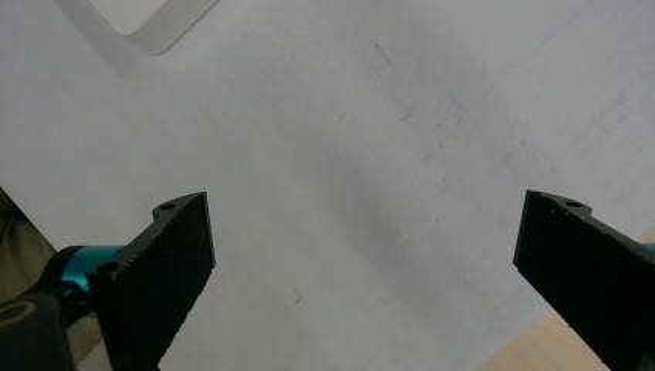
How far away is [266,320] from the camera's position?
0.20 m

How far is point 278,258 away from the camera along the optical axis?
203mm

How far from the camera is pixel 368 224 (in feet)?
0.65

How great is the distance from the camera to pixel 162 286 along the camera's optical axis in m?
0.07

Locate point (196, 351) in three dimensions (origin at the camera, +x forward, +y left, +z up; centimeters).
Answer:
(20.8, 8.1, -10.3)

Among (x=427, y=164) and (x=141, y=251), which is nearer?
(x=141, y=251)

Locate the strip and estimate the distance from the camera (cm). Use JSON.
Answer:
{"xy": [145, 20], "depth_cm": 17.7}

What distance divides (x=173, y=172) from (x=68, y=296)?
6.00 inches

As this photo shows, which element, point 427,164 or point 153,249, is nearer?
point 153,249

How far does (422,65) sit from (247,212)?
0.14 m

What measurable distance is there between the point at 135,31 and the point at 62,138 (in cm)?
9.1

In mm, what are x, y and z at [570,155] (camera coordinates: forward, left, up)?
(189, -139, 18)

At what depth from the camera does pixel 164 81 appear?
206mm

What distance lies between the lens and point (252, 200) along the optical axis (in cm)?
20.3

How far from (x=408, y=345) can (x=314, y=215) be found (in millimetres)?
95

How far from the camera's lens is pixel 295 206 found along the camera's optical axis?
0.20 meters

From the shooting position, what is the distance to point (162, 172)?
0.680 ft

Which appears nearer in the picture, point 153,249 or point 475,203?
point 153,249
